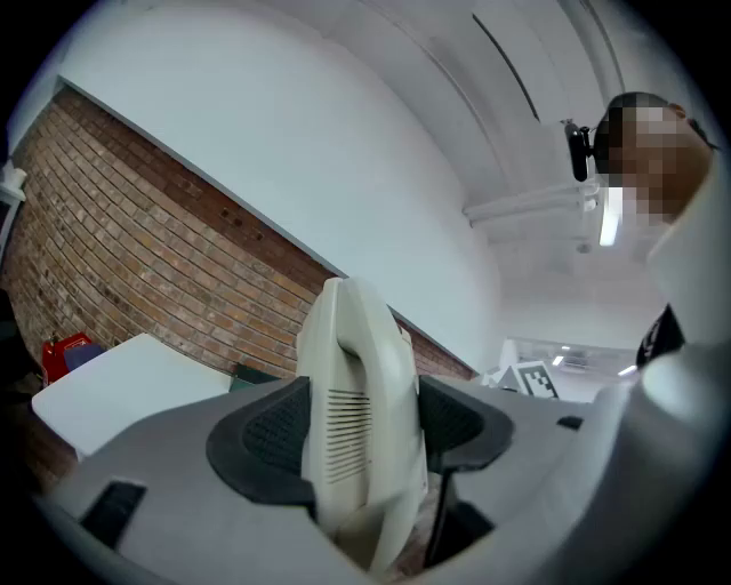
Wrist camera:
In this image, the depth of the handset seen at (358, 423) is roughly 0.083 m.
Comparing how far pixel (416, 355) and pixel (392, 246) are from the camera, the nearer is pixel (392, 246).
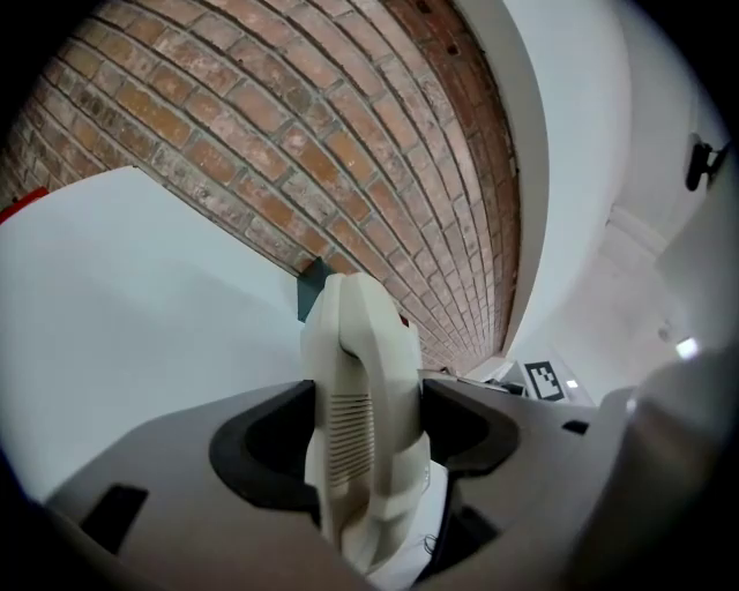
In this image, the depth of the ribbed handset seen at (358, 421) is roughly 0.081 m.
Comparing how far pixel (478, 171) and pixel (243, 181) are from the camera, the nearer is pixel (243, 181).
